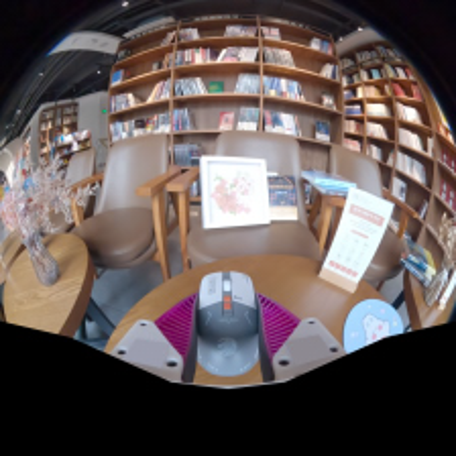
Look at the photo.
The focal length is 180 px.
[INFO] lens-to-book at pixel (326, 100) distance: 125.7 cm
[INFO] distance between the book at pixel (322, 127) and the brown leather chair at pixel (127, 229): 194.6 cm
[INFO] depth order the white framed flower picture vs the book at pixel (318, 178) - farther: the white framed flower picture
